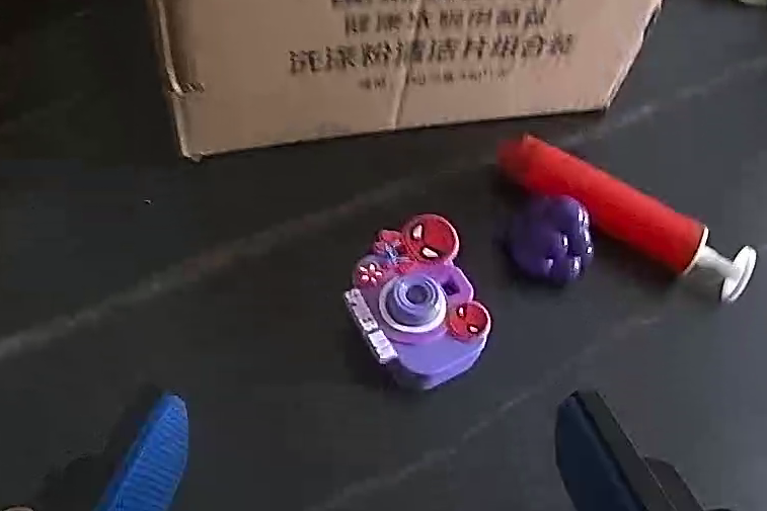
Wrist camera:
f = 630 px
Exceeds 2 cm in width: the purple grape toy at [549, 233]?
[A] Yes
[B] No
A
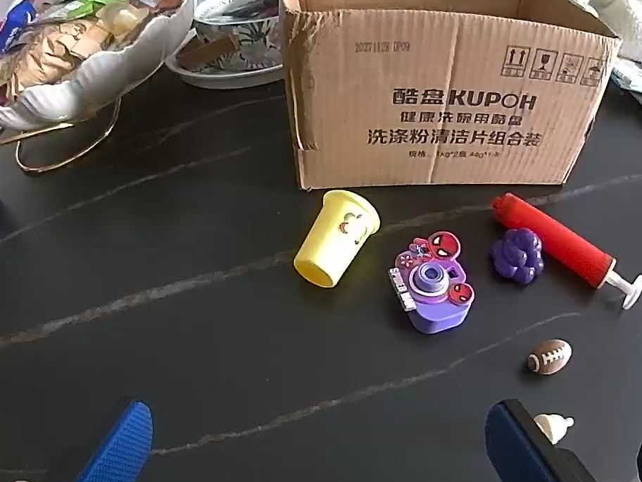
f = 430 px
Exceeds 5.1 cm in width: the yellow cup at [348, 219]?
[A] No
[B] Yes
A
